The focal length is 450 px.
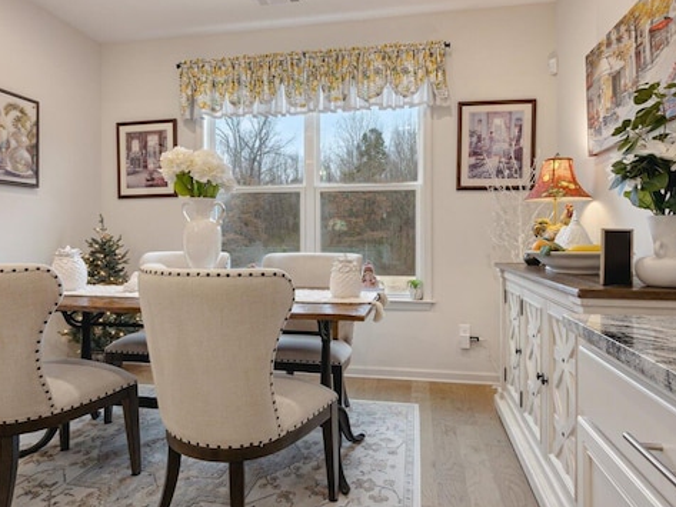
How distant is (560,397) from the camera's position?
167 centimetres

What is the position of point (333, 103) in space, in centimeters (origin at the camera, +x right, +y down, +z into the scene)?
(-3, -119, 351)

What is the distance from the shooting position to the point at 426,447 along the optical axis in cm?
236

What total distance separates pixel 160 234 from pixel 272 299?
9.45 ft

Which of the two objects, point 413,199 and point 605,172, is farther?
point 413,199

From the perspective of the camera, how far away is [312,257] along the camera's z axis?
9.01 ft

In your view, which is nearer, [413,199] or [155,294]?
[155,294]

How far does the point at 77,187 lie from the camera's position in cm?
375

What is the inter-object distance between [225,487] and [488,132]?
2.86m

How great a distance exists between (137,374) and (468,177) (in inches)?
120

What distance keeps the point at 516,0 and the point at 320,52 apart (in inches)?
58.5

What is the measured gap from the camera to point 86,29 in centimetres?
368

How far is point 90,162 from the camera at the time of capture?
388cm

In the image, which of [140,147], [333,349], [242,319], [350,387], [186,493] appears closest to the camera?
[242,319]

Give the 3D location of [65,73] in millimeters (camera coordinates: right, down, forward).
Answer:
(-2187, -1447, 3582)

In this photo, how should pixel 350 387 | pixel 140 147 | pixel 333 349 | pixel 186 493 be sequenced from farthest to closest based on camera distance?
pixel 140 147, pixel 350 387, pixel 333 349, pixel 186 493

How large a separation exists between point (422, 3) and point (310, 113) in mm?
1158

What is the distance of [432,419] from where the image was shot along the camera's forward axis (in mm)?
2731

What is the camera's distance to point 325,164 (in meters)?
3.68

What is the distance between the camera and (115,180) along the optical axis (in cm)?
400

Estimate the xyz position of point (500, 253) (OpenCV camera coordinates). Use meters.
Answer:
(1.23, 0.00, 3.37)

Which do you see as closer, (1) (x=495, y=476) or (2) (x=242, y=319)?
(2) (x=242, y=319)

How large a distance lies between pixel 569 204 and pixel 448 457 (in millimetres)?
1615
